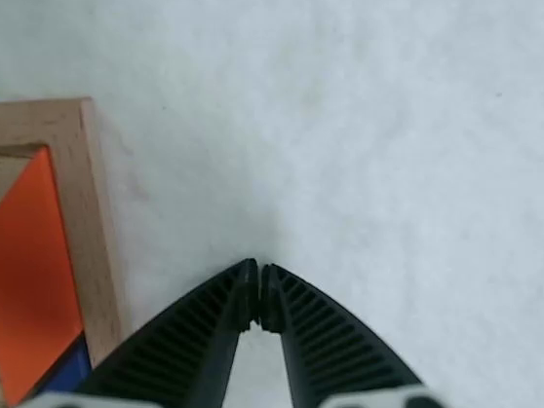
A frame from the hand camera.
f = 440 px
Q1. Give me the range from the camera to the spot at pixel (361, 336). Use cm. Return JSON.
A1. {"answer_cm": 9.1}

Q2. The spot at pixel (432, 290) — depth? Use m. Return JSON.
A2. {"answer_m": 0.124}

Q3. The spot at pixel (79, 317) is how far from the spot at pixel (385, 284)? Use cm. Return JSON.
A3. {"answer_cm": 8.3}

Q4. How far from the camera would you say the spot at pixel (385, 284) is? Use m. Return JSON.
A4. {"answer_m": 0.123}

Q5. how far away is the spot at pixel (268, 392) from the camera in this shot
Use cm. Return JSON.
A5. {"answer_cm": 13.4}

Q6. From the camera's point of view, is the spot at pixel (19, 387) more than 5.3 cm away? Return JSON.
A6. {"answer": true}

